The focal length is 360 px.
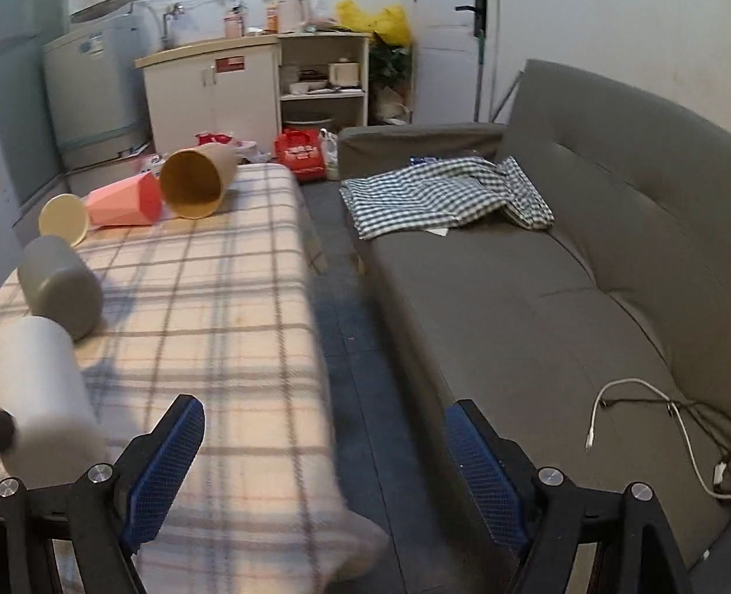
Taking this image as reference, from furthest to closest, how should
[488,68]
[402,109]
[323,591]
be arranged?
[402,109] → [488,68] → [323,591]

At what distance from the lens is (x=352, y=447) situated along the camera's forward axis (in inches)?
27.65

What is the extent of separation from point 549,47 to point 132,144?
6.355ft

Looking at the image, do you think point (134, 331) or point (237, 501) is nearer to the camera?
point (237, 501)

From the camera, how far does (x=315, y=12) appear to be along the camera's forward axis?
148.3 cm

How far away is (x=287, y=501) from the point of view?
6.39 inches

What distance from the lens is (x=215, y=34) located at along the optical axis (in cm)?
157.6

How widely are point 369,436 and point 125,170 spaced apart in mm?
1807

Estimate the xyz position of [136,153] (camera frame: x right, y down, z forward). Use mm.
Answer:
(-1204, -789, 1529)

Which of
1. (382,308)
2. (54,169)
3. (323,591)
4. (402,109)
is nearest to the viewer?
(323,591)

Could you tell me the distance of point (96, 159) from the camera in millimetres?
1430

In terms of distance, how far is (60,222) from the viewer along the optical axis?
32.5 centimetres

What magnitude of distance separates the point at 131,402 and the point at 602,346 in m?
0.679

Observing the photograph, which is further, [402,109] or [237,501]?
[402,109]

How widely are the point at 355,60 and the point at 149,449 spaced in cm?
218.7

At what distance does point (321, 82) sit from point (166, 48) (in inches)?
38.58

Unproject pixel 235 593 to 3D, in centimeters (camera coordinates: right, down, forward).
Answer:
(-5.7, 14.2, 11.9)

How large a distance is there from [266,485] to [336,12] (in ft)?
7.466

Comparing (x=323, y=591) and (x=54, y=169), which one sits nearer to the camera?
(x=323, y=591)

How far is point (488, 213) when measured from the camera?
0.850m

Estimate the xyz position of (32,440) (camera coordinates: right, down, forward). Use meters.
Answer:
(-0.160, 0.071, 0.108)

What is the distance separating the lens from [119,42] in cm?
114.5

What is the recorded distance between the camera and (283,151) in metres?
1.667
